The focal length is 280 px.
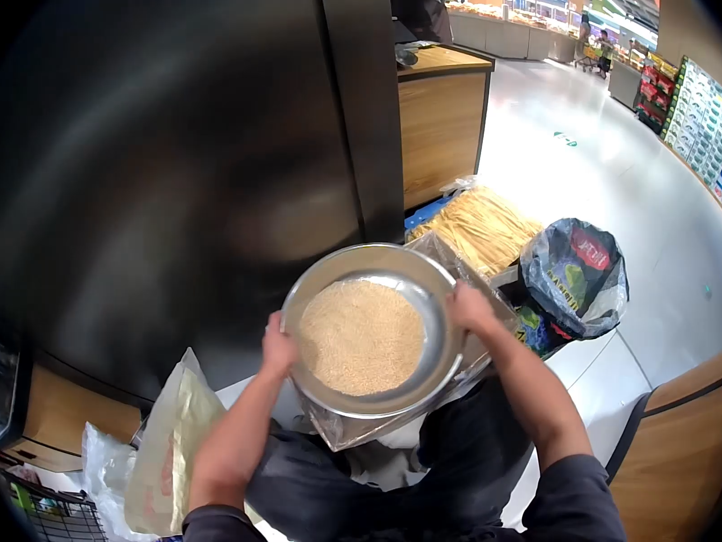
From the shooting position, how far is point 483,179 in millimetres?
1092

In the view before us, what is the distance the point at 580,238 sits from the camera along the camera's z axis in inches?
19.26

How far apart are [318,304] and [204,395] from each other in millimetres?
328

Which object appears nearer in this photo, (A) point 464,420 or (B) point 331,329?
(A) point 464,420

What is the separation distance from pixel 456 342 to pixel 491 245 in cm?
51.2

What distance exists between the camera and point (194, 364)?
42.5 cm

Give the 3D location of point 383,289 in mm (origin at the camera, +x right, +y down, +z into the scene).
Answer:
(54, 44, 654)

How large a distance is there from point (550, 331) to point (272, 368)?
54.1 cm

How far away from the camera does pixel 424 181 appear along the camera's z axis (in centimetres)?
106.3

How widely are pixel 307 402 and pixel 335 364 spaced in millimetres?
108

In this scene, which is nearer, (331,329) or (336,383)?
(336,383)

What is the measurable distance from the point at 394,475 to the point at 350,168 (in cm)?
88.0

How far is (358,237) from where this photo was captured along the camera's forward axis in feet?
2.08

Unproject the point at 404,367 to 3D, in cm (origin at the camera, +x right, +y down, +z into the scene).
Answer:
(9.0, 20.3, 55.1)

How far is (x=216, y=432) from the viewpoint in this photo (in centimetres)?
29.1

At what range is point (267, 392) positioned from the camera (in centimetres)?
38.6

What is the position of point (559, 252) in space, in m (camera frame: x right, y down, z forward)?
(0.486, -0.046, 0.548)

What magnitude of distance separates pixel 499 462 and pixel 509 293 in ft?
1.33

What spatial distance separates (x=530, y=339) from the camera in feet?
1.78

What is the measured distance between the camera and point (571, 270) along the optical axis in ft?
1.83
